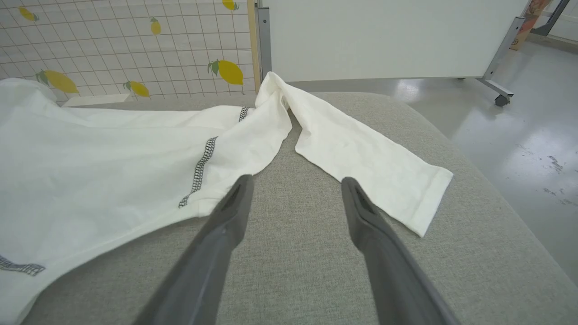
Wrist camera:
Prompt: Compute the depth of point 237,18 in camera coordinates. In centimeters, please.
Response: 66.6 centimeters

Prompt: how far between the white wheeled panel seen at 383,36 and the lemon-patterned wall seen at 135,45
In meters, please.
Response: 0.928 meters

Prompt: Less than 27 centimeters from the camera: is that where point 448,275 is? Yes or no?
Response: Yes

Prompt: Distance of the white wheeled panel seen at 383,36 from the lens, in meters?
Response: 0.914 meters

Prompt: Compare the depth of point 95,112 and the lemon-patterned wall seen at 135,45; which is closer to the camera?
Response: Point 95,112

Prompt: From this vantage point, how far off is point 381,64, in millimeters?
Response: 1003 millimeters

